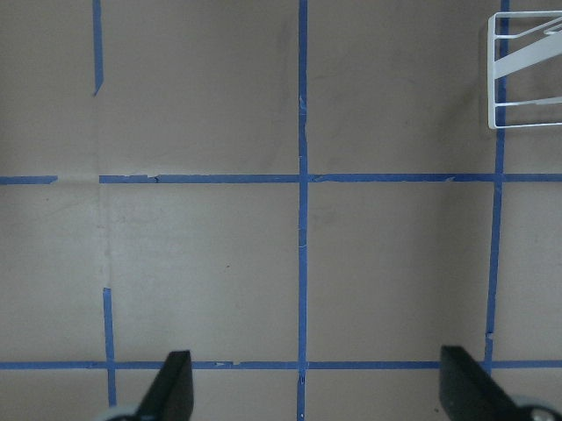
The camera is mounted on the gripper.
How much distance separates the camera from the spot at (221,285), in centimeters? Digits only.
51.6

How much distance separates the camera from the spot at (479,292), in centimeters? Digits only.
51.5

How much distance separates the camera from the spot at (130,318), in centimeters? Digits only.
52.1

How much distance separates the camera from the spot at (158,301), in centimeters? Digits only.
51.8

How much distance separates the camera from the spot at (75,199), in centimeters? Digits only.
50.5

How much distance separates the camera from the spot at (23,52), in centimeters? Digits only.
48.6

